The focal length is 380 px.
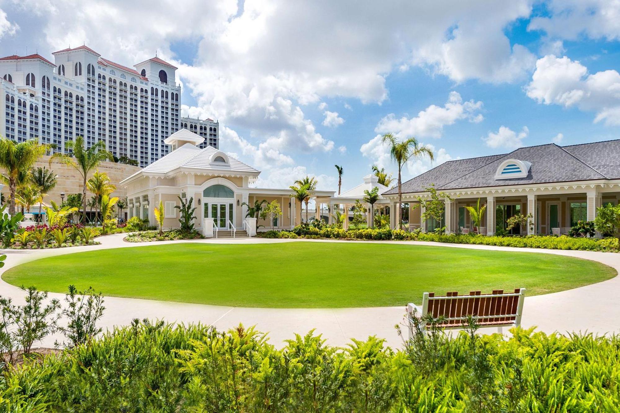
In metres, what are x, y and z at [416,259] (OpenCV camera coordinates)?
(4.43, 2.20, 15.76)

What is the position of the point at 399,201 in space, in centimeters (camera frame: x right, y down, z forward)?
(784, -46, 3312)

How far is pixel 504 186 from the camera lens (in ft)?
88.2

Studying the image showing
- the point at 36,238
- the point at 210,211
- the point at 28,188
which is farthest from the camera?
the point at 28,188

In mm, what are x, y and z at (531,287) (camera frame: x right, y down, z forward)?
(5724, 2086, 9812)

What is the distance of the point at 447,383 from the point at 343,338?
2.32 m

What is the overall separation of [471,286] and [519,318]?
13.3 feet

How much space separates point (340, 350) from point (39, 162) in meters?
68.8

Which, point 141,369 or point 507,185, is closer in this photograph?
point 141,369

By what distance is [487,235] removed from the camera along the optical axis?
2722 centimetres

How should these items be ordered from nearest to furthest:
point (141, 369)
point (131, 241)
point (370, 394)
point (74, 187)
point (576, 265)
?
point (370, 394) < point (141, 369) < point (576, 265) < point (131, 241) < point (74, 187)

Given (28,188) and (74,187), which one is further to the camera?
(74,187)

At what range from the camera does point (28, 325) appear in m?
4.53

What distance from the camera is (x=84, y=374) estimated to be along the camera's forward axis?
388 centimetres

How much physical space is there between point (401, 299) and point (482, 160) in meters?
30.4

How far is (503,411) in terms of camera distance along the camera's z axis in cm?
271

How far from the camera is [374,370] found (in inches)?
146

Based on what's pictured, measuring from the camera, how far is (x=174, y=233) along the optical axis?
96.1ft

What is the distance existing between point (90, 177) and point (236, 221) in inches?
1623

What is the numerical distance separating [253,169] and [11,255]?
19945mm

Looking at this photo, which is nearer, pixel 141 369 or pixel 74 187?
pixel 141 369

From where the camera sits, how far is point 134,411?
3002 millimetres

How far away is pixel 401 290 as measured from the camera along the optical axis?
30.3 feet
